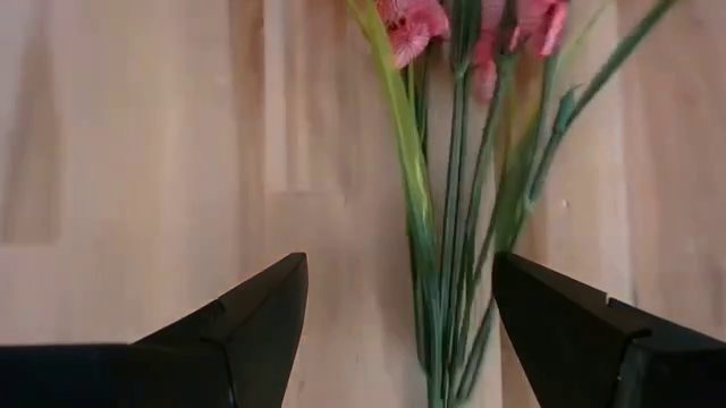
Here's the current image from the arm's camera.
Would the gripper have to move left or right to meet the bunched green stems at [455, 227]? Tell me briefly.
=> The bunched green stems at [455, 227] lies to the gripper's right.
